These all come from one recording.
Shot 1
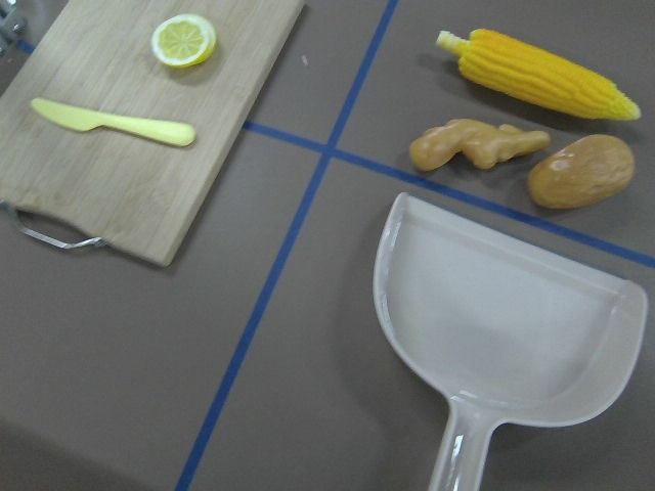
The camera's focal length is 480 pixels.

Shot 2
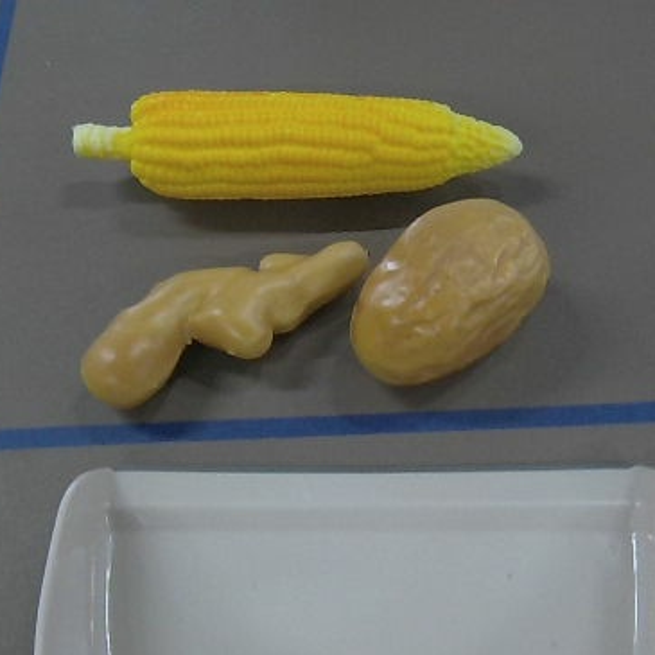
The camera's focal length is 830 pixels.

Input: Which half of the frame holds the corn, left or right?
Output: left
